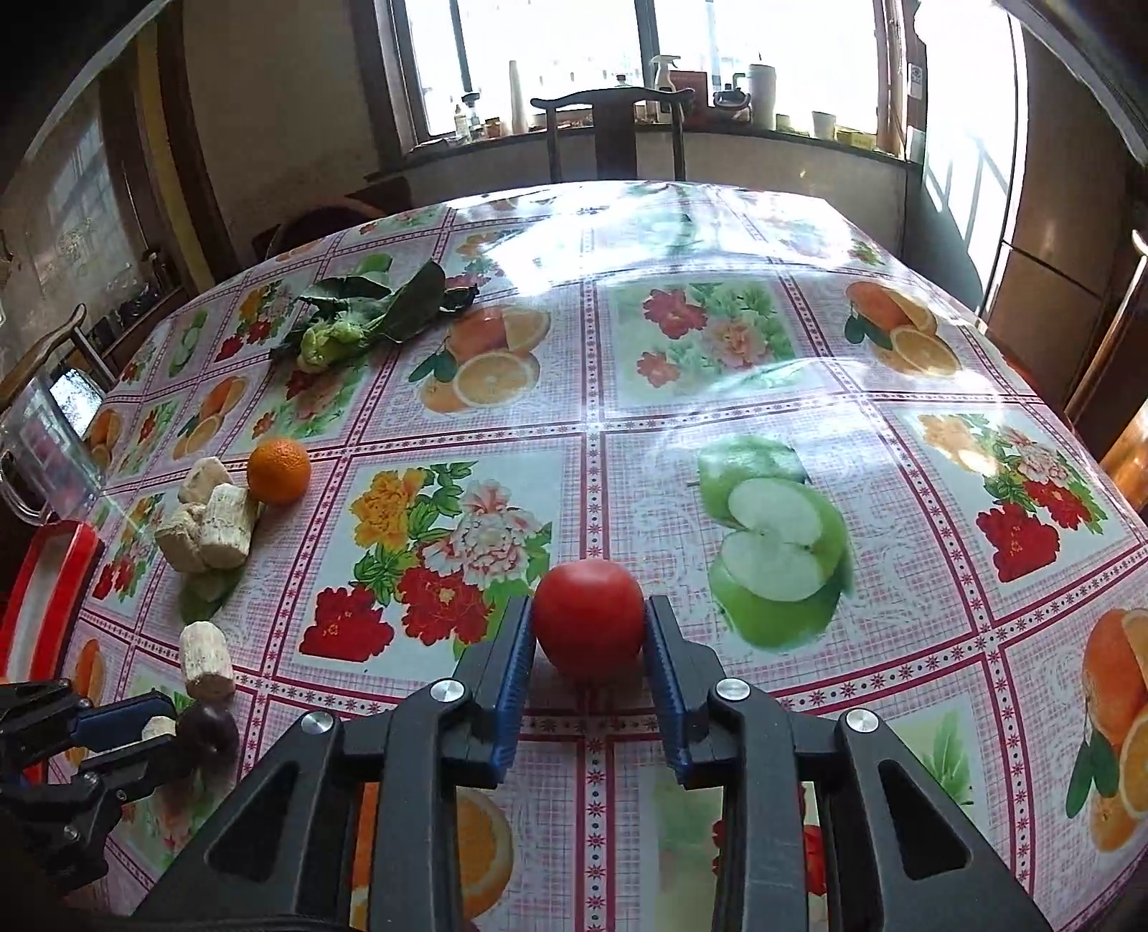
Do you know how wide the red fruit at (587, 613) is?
About 2.9 centimeters.
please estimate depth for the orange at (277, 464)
About 16.9 centimeters.
